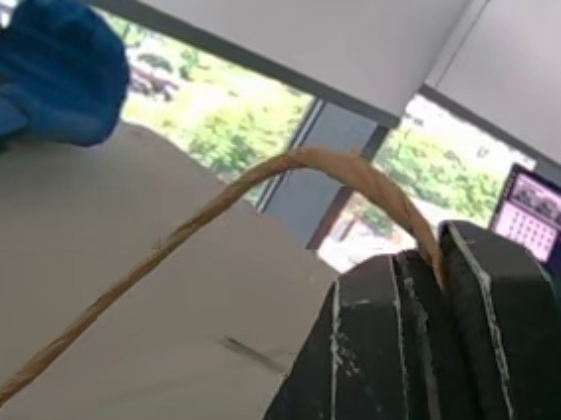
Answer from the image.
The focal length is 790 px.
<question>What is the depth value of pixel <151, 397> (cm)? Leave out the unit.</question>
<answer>39.1</answer>
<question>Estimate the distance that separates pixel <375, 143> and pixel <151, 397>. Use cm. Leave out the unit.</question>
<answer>142.3</answer>
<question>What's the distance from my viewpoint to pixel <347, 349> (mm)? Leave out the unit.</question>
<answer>70</answer>
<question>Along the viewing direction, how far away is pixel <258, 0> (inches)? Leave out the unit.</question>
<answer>44.7</answer>
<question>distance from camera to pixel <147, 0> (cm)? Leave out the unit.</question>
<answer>99.8</answer>
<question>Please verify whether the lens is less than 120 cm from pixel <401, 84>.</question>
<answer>No.</answer>
